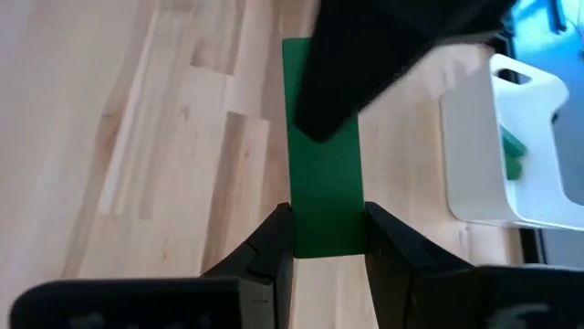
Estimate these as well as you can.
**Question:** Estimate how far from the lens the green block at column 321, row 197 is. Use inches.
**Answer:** 4.7 inches

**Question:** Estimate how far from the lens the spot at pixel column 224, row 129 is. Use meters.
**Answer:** 0.291 meters

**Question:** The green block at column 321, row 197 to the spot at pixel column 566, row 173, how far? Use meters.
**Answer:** 0.598 meters

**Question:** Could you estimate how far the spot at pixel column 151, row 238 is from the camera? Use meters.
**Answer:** 0.245 meters

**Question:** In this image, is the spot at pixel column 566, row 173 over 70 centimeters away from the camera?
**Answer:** No

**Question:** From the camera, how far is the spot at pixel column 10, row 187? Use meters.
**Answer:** 0.220 meters

